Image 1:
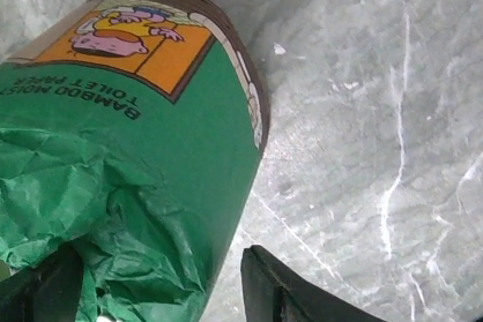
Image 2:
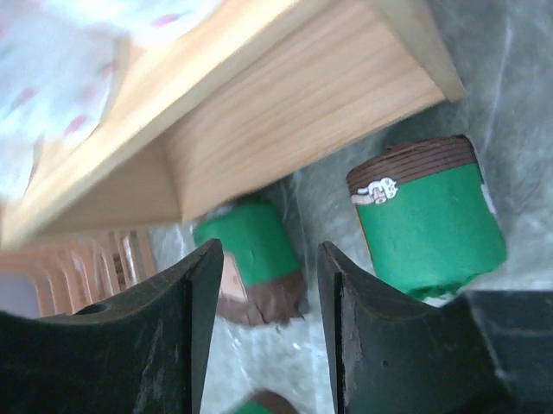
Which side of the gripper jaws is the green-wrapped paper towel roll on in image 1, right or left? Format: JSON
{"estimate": "left"}
